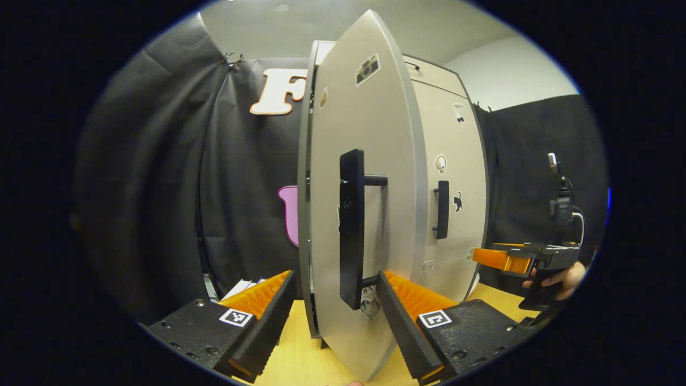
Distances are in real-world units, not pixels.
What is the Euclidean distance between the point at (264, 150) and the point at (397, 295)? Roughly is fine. 0.68 meters.
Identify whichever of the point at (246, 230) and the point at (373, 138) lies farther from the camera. The point at (246, 230).
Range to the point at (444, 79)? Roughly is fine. 0.40 meters.
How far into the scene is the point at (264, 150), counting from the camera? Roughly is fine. 0.63 meters.
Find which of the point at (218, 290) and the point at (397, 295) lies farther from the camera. The point at (218, 290).
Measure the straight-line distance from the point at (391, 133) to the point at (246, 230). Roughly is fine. 0.66 meters.
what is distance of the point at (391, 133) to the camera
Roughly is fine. 0.15 meters.
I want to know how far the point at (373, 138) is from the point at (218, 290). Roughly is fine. 0.84 meters.
